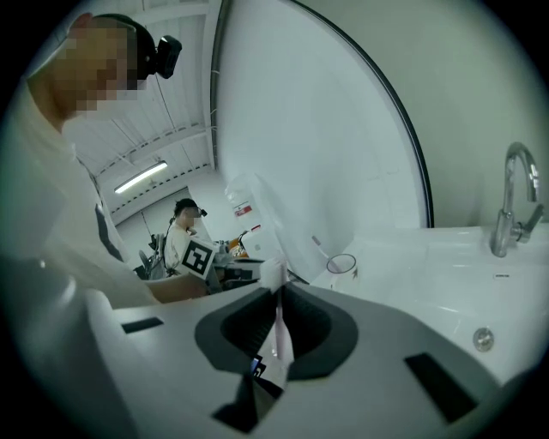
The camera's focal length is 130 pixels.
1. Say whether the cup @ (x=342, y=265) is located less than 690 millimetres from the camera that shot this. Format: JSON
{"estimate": true}
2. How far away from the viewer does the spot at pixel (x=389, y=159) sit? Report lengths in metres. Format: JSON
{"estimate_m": 0.302}
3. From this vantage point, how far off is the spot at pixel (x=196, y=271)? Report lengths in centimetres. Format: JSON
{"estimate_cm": 21.2}
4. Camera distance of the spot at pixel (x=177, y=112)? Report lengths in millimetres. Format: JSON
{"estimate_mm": 1377}
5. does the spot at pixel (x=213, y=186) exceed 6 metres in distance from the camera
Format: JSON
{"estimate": false}
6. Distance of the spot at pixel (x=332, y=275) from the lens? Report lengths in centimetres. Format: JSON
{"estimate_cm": 28.7}
